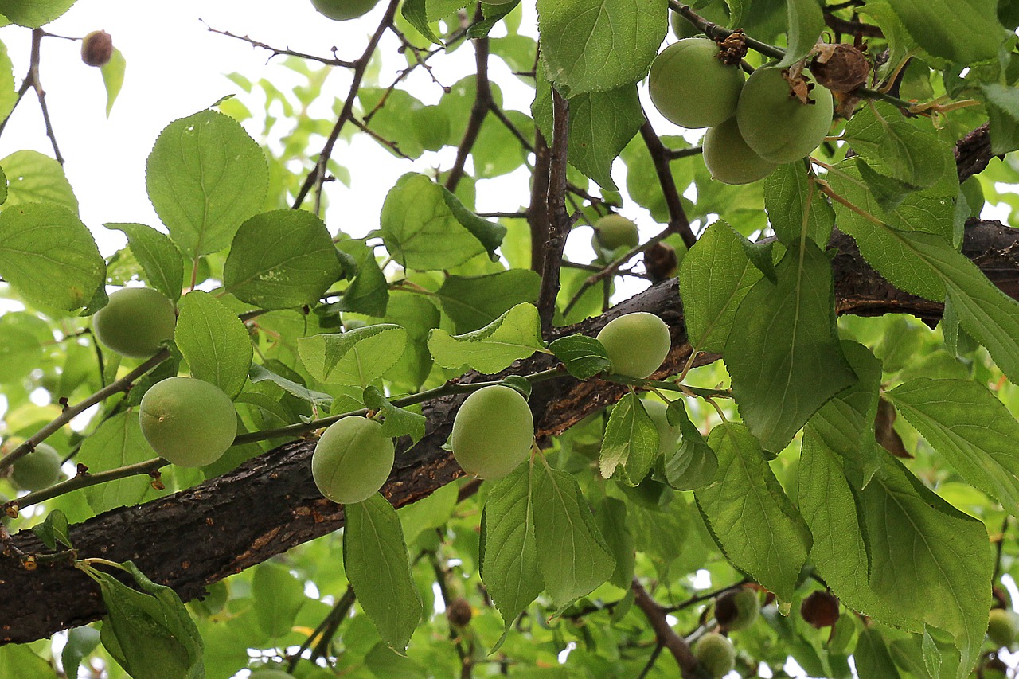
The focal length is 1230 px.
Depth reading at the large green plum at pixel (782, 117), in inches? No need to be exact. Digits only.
16
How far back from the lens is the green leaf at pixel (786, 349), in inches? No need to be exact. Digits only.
16
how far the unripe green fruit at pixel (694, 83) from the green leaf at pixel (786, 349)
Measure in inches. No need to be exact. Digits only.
4
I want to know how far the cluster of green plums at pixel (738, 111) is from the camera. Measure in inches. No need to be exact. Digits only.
17
